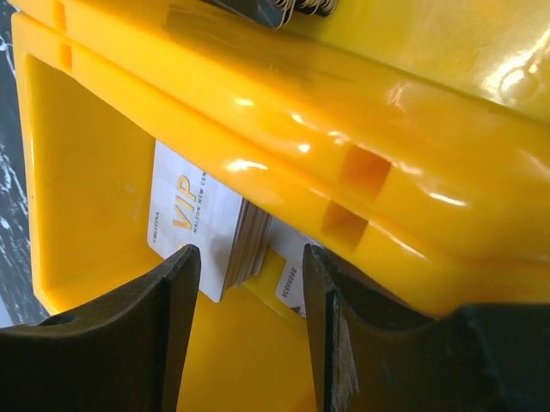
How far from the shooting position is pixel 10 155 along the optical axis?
369 mm

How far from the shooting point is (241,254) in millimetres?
152

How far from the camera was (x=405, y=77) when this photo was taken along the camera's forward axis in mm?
114

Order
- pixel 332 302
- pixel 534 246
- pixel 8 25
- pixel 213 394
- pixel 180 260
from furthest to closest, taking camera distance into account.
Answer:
pixel 8 25, pixel 213 394, pixel 180 260, pixel 332 302, pixel 534 246

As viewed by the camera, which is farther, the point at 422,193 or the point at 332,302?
the point at 332,302

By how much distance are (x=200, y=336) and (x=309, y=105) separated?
12.6 centimetres

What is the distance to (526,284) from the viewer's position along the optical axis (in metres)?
0.07

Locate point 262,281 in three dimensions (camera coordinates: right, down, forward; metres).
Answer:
(-0.006, 0.037, 0.181)

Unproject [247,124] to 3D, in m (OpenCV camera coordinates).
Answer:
(-0.006, -0.018, 0.084)

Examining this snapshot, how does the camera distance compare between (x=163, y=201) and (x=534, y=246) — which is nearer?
(x=534, y=246)

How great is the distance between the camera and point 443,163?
6.6cm

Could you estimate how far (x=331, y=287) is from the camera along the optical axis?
9.5 cm

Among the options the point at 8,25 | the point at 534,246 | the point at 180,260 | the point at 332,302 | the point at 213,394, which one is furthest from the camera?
the point at 8,25

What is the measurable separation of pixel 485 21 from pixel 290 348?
14.5 cm

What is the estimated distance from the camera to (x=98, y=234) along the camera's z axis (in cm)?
16.6

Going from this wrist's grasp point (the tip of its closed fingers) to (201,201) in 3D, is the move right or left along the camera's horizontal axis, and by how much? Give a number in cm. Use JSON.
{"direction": "left", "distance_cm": 1.9}

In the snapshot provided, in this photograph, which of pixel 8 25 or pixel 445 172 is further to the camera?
pixel 8 25

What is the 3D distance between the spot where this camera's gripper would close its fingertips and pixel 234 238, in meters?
0.01

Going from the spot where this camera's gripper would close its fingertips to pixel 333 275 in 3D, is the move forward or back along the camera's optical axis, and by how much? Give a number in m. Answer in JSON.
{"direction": "back", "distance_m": 0.044}

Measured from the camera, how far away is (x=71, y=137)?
143 millimetres

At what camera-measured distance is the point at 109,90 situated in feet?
0.35

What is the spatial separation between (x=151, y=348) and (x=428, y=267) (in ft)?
0.21

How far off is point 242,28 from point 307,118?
67 millimetres

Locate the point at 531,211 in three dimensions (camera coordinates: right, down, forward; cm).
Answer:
(4.2, 0.1, 6.1)

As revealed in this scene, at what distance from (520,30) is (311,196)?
72 mm

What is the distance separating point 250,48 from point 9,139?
1.171 ft

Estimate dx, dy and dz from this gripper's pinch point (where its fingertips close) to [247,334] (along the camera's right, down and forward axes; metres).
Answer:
(-0.003, 0.040, 0.022)
